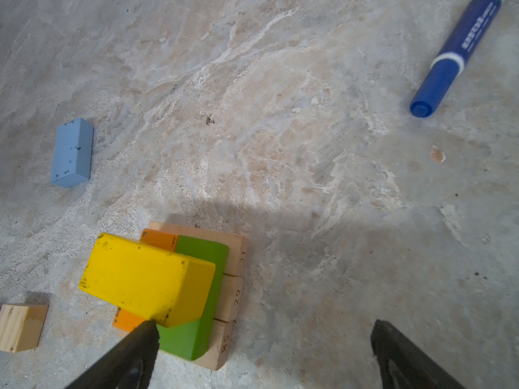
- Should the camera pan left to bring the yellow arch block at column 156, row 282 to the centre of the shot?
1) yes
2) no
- 1) yes
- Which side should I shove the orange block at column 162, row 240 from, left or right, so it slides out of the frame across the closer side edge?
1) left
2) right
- 2) right
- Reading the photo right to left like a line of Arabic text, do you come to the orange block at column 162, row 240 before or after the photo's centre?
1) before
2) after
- 2) after
